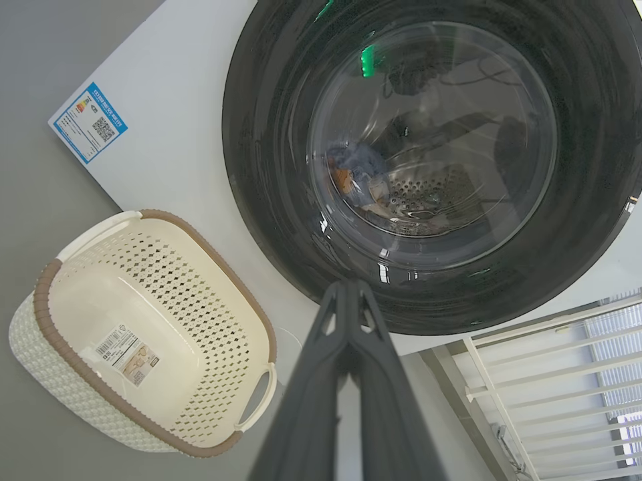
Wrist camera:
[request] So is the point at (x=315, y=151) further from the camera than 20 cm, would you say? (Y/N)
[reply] Y
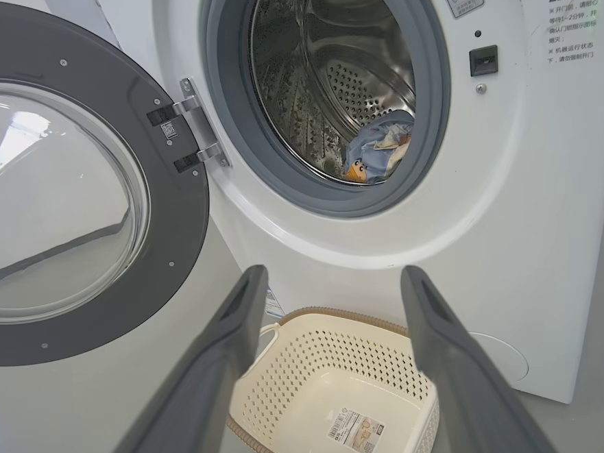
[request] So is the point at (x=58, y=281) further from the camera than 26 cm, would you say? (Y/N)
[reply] Y
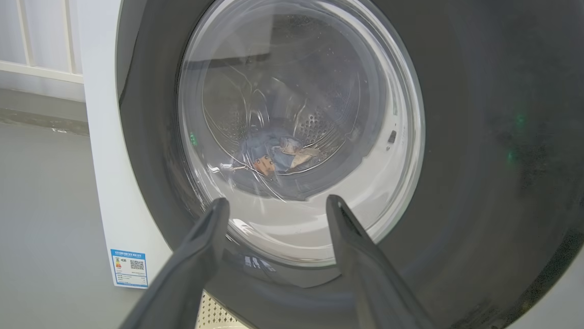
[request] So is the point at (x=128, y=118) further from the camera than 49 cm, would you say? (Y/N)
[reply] N
